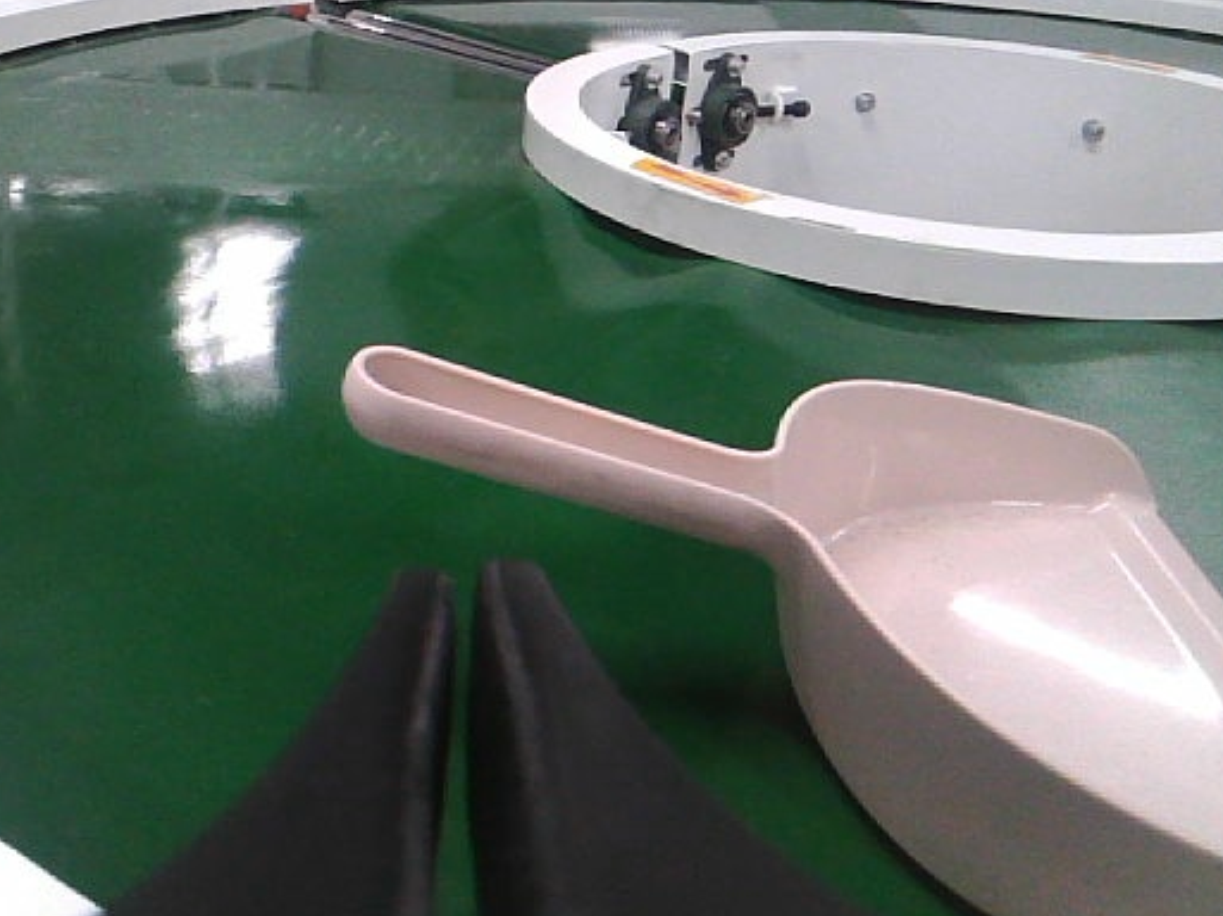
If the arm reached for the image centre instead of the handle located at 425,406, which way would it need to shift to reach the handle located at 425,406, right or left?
Left.
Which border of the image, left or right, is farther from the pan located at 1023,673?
Left.
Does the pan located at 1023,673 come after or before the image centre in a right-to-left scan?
Before.
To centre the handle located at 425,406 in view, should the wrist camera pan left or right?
Left.
